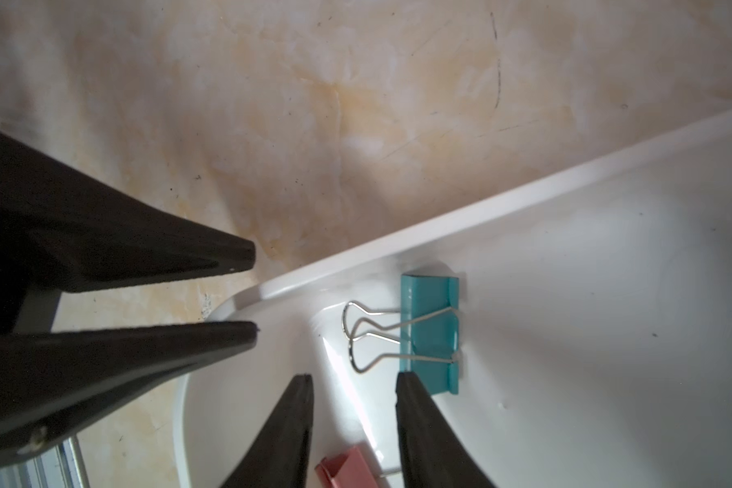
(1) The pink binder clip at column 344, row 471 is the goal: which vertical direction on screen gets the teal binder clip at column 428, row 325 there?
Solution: Down.
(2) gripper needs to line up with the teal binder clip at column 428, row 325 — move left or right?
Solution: Right.
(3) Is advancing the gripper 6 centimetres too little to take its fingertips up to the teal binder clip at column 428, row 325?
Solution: No.
